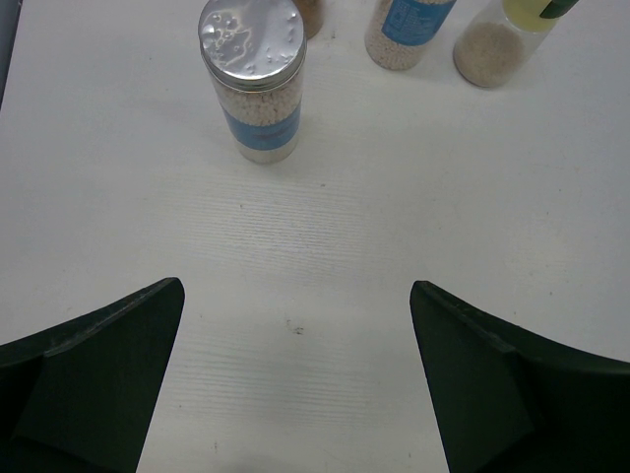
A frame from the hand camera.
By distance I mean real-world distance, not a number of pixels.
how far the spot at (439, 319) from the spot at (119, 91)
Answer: 34.8 centimetres
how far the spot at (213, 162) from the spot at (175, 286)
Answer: 22.0 centimetres
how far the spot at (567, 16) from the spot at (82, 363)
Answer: 48.7 centimetres
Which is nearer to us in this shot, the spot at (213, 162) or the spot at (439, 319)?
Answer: the spot at (439, 319)
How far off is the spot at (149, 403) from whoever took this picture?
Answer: 11.9 centimetres
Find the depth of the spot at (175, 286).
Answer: 14.2 centimetres
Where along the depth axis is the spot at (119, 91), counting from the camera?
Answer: 34.3 centimetres
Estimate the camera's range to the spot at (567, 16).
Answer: 37.3 centimetres
